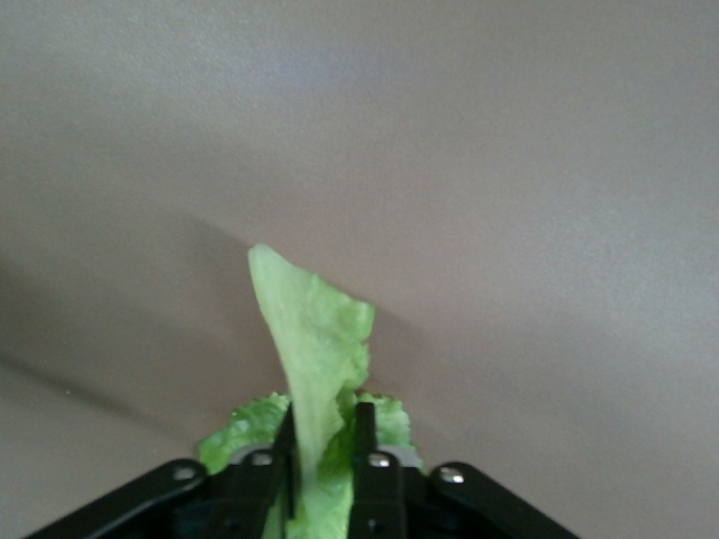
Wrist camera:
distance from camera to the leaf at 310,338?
15.0 cm
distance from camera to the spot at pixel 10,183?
15.6 cm
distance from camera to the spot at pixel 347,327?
15.7 cm
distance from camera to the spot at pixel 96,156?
15.5 cm
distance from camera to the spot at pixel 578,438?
17.4 cm
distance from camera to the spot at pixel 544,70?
15.2 cm
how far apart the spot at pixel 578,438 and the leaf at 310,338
11.6 cm
